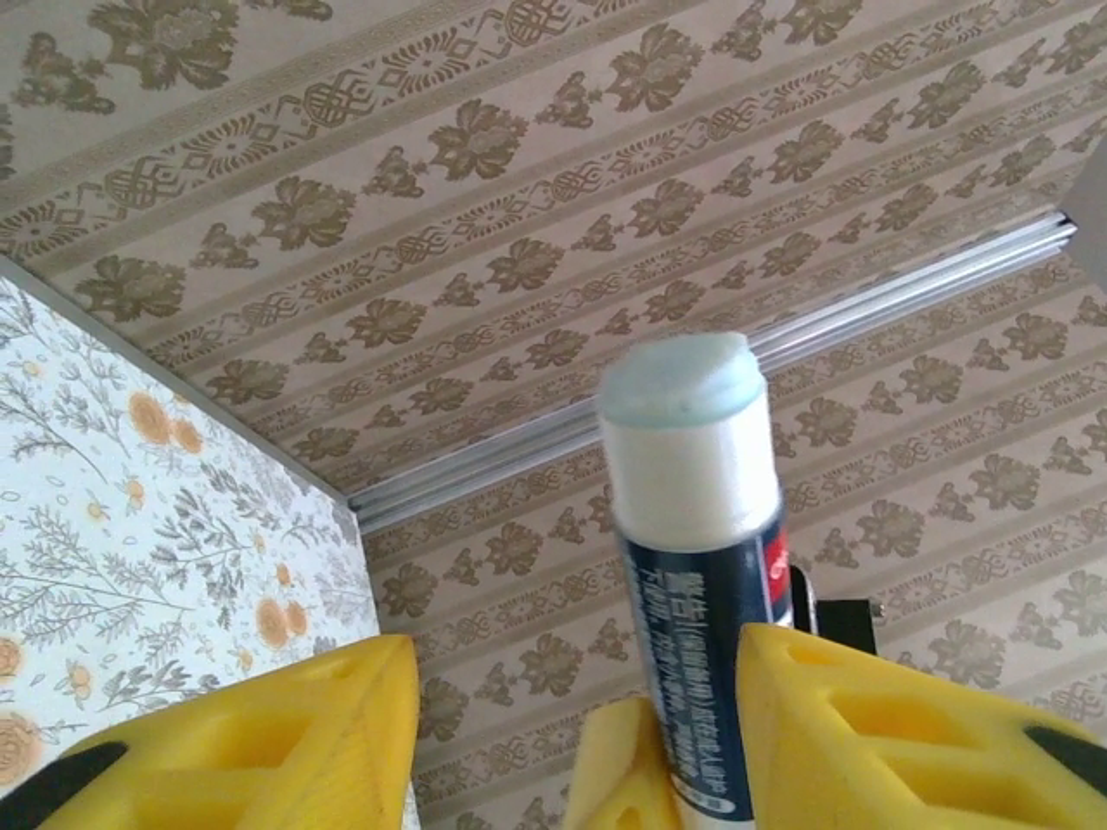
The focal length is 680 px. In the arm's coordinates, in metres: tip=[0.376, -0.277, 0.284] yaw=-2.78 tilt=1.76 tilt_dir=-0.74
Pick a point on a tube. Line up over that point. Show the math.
Tube: at (694, 517)
Where the gripper would land: (572, 662)
Error right in the image ≈ -0.013 m (measured in the arm's xy plane; from this camera angle, the point appears right of the landing spot)
Error up in the image ≈ -0.005 m (measured in the arm's xy plane; from this camera angle, the point appears above the landing spot)
Image right, in the arm's axes = (cos(yaw), sin(yaw)) = (cos(-2.78), sin(-2.78)) = (-0.935, -0.354)
Image up, in the arm's axes = (-sin(yaw), cos(yaw)) = (0.354, -0.935)
Move = error right · image right + error up · image up = -0.013 · (-0.935, -0.354) + (-0.005) · (0.354, -0.935) = (0.010, 0.009) m
New position = tip + move = (0.376, -0.277) + (0.010, 0.009) = (0.386, -0.268) m
Length of the move = √(0.010² + 0.009²) = 0.013 m
Lined up before the move (within 0.02 m)? 0.013 < 0.02, so yes
